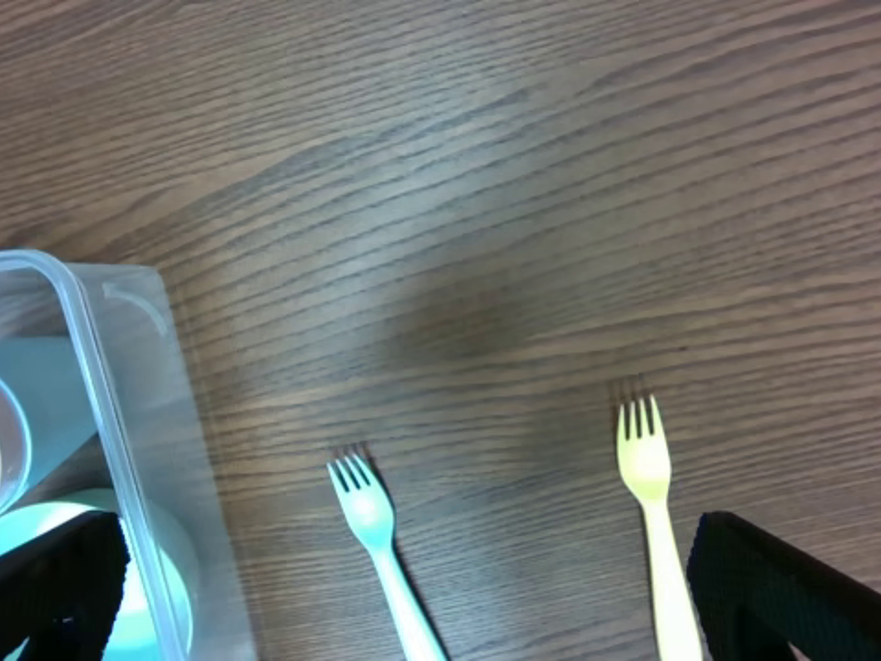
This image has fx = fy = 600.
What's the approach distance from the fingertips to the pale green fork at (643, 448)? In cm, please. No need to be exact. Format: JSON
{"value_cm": 18}

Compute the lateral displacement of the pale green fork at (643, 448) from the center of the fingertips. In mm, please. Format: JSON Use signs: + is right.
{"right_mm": 123}

